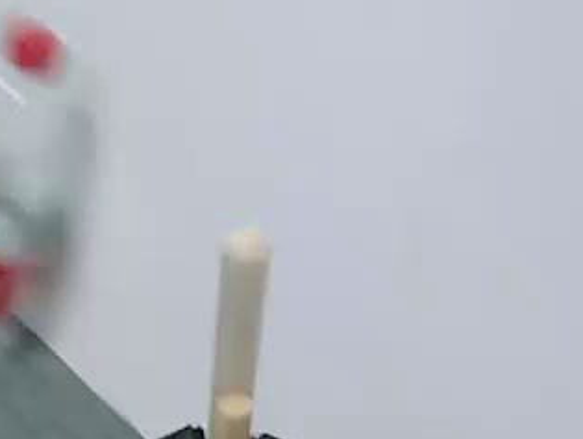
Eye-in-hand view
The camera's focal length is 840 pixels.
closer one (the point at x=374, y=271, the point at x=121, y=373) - the point at x=374, y=271
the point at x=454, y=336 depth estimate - 49.5 cm
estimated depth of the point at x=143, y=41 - 56.5 cm
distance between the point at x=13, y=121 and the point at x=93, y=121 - 7.0 cm
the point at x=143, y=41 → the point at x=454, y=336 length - 27.8 cm
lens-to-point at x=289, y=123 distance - 52.4 cm
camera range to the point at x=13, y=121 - 54.3 cm
